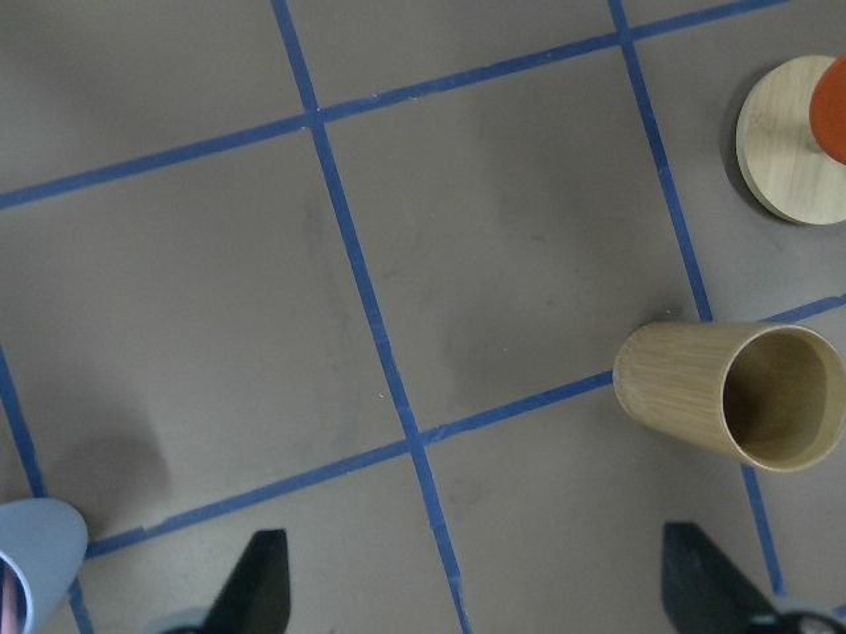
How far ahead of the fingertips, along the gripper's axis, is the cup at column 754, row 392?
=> Looks like 246 mm.
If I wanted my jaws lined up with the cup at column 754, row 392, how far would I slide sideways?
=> Maybe 205 mm to the right.
